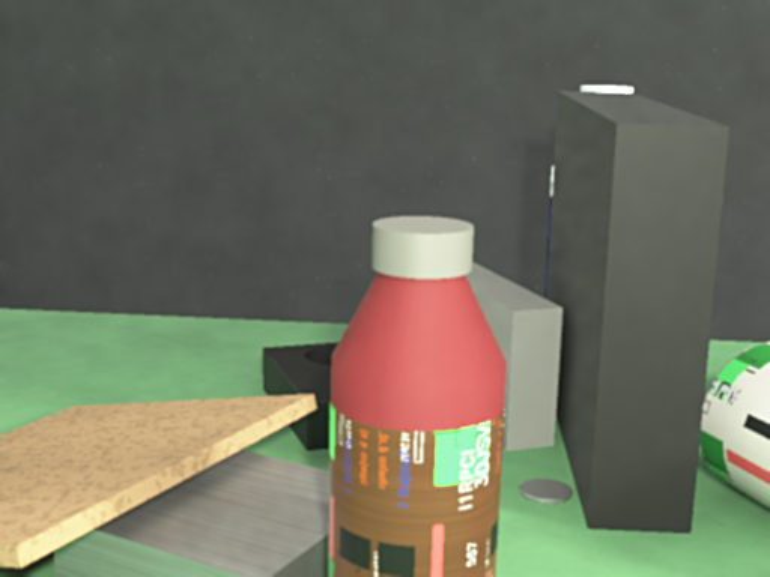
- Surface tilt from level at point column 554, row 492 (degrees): 1 degree
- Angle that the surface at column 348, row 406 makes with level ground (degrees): 90 degrees
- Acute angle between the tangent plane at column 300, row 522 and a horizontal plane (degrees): 0 degrees
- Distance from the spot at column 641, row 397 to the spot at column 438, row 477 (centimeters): 13.6 cm
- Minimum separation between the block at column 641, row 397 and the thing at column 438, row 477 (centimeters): 8.2 cm
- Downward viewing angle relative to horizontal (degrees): 13 degrees
